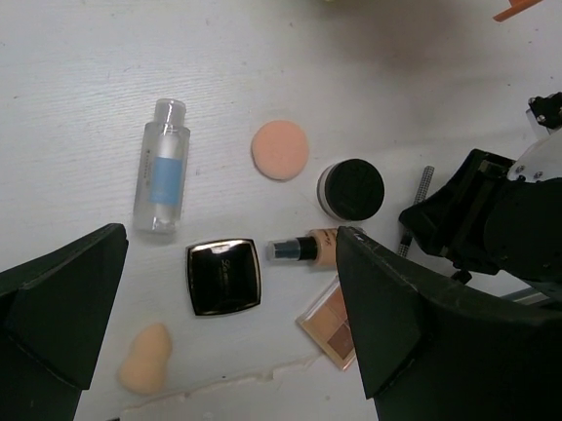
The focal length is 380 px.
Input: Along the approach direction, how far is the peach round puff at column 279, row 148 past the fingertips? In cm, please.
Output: I'd say 19.5 cm.
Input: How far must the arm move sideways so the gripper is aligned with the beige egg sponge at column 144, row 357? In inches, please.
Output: My estimate is 3.0 in to the left.
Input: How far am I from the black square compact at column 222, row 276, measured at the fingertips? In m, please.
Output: Around 0.207 m, I'd say.
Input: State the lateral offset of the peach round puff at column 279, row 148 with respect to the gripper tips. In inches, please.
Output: About 1.6 in to the right.
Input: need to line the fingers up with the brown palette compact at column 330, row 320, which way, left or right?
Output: The answer is right.
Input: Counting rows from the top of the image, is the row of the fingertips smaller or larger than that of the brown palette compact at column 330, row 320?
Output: The row number is smaller for the fingertips.
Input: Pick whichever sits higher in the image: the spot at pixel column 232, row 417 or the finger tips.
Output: The finger tips are higher in the image.
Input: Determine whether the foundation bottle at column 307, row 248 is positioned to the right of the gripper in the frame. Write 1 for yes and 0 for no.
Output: 1
